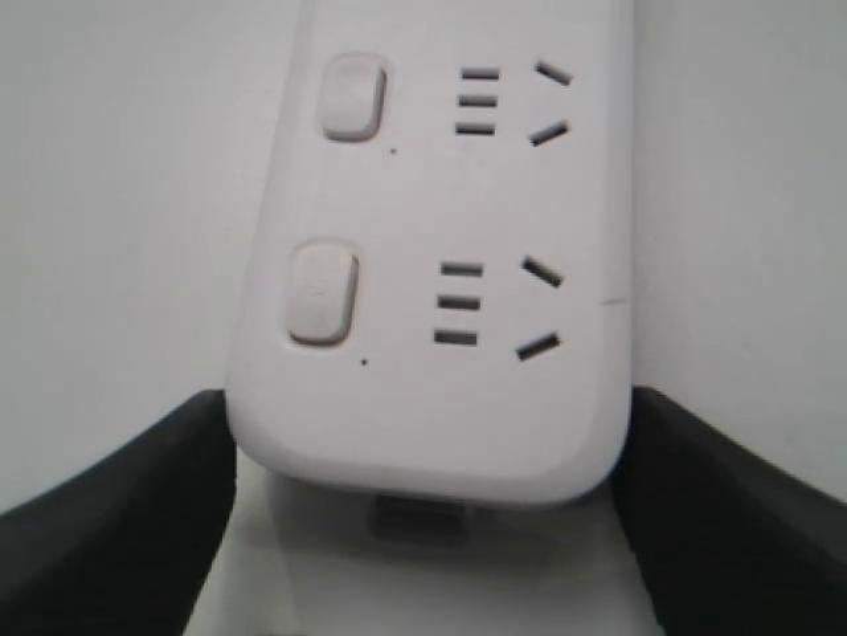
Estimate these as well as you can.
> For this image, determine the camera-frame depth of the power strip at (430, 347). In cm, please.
11.2 cm.
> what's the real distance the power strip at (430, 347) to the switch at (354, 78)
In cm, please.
5.9 cm.
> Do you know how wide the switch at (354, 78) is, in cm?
1.3 cm.
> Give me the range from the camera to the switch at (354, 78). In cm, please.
13.3 cm.
